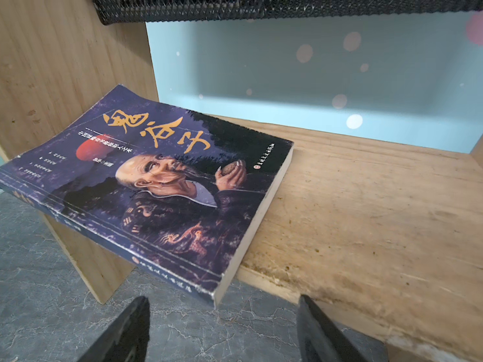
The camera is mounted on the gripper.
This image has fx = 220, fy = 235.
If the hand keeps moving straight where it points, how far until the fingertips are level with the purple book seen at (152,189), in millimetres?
Roughly 75 mm.

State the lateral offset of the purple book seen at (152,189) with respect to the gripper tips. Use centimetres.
4.7 cm left.

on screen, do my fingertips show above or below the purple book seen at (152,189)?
Below.

